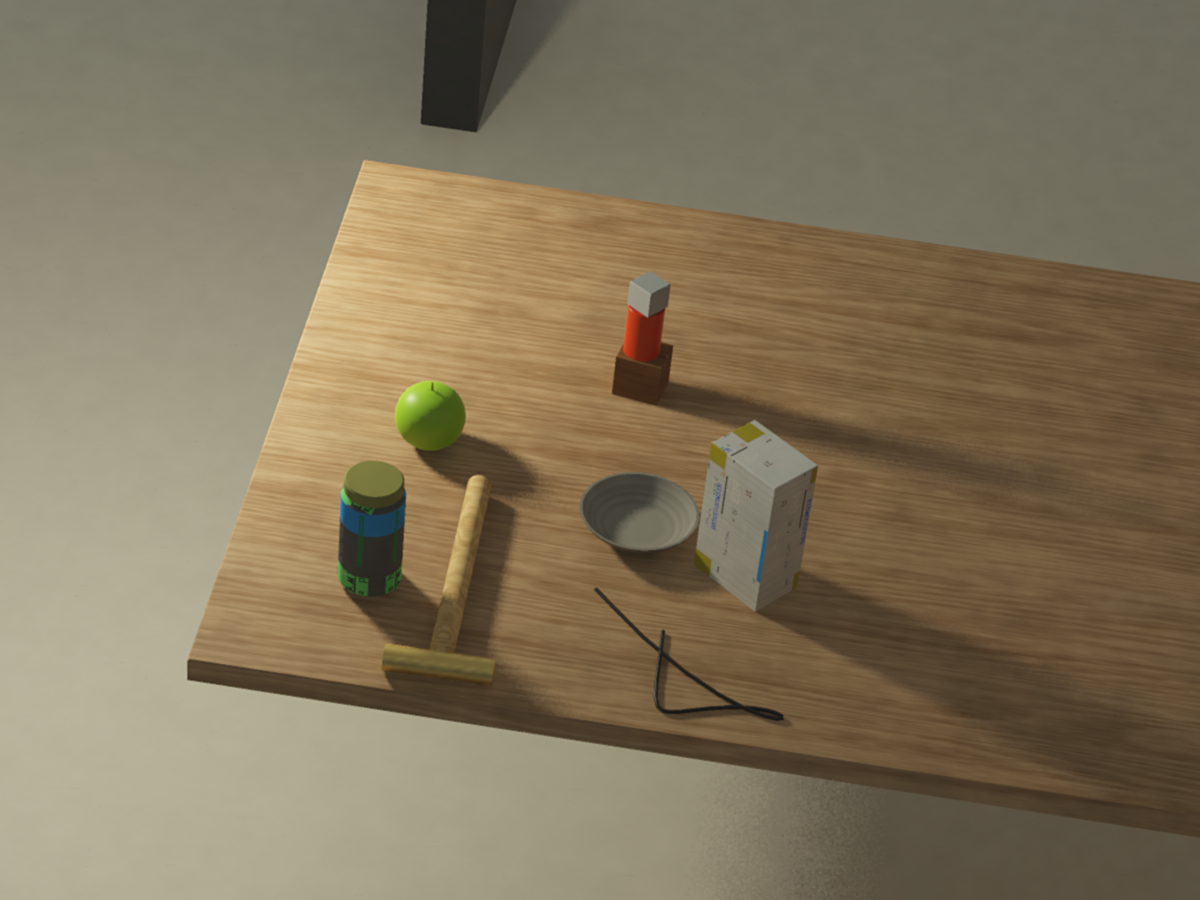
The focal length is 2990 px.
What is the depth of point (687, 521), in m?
3.164
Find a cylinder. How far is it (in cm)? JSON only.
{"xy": [643, 335], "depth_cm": 328.4}
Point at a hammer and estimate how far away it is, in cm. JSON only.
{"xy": [451, 606], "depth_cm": 301.3}
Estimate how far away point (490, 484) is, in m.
3.180
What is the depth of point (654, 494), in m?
3.199
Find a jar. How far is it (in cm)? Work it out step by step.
Position in the image: (371, 528)
Endpoints: (369, 596), (374, 460)
Size in the image = √((374 - 369)² + (596 - 460)²) = 136 px
Physical size ≈ 14.4 cm
Distance = focal length × physical size / size in the image = 2990 × 14.4 / 136 = 316.6 cm
